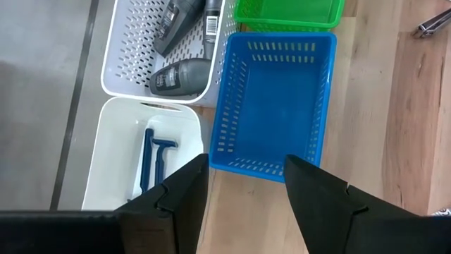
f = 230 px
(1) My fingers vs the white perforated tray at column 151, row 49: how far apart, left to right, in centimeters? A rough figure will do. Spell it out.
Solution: left twelve centimetres
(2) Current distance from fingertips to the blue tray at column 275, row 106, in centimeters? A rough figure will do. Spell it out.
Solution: nineteen centimetres
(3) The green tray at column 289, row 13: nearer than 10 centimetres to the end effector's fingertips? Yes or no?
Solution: no
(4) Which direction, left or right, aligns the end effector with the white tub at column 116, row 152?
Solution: left
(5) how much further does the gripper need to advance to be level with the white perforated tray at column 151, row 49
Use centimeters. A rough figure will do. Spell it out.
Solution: twenty-six centimetres
